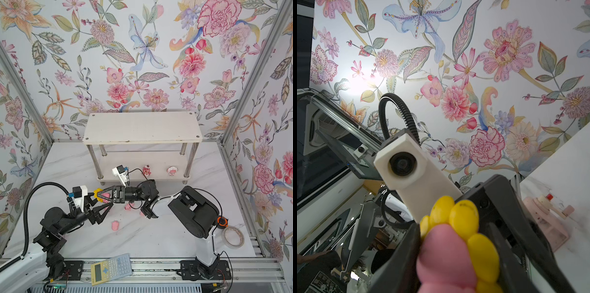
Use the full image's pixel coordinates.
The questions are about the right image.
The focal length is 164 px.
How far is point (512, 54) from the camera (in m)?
0.480
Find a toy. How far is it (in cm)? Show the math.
Location: (451, 253)
Endpoints: (421, 244), (493, 244)
Size in the image = 493 - 421 = 72 px
Physical size ≈ 3.3 cm
Depth = focal length · physical size / size in the image = 164 · 3.3 / 72 = 7.5 cm
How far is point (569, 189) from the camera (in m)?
0.360
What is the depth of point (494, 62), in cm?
50.1
